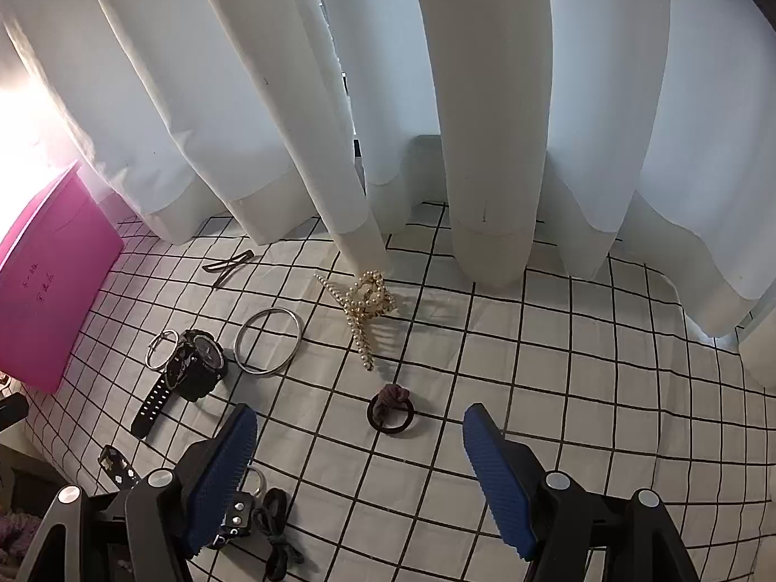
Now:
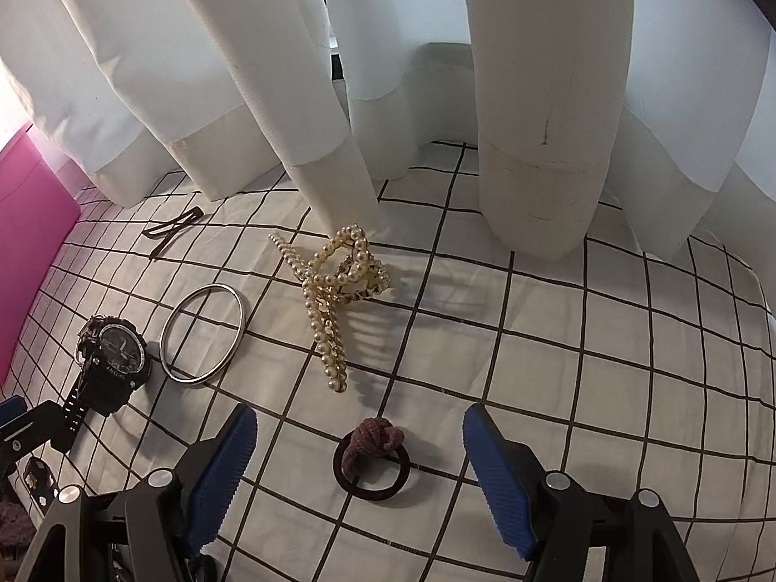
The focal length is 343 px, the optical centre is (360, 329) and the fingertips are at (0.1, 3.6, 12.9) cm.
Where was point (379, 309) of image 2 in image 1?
[390, 322]
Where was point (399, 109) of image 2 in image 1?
[399, 185]
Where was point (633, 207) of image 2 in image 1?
[563, 245]
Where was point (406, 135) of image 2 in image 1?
[404, 203]
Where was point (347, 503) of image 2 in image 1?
[377, 438]
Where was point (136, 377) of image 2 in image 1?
[220, 371]
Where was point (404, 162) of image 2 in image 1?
[403, 221]
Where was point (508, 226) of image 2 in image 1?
[469, 266]
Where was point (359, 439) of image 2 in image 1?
[383, 396]
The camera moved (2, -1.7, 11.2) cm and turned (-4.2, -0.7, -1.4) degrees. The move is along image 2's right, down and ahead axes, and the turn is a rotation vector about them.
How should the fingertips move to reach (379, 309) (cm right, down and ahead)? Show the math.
Same point in image 1: (390, 322)
Lens distortion: small
Without the rotation = (390, 322) rotated by (4.2, 0.7, 1.4) degrees = (395, 298)
Disparity in x = 395 - 379 = 16 px
Pixels from centre = 395 - 360 = 35 px
Depth = (focal length · move right - pixels from centre · move ahead) / disparity = (343 · 2 - 35 · 11.2) / 16 = (686 - 392) / 16 = 294 / 16 = 18.4 cm
Right of the camera = (x - centre x) · depth / focal length = (379 - 360) · 18.4 / 343 = 1.0 cm
Down from the camera = (y - centre y) · depth / focal length = (309 - 329) · 18.4 / 343 = -1.1 cm
From the fingertips = (right, down, depth) - fingertips = (1.0, -1.1, 18.4) - (0.1, 3.6, 12.9) = (0.9, -4.7, 5.5) cm
Between the fingers? no
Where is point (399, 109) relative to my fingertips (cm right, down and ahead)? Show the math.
Same point in image 1: (399, 185)
Lens distortion: too large to triangulate
Estimated depth ≈ 18.9 cm
Right of the camera ≈ 2.6 cm
Down from the camera ≈ -14.3 cm
From the fingertips = (right, down, depth) - fingertips = (2.6, -14.3, 18.9) - (0.1, 3.6, 12.9) = (2.5, -17.9, 6.0) cm
Between the fingers? no
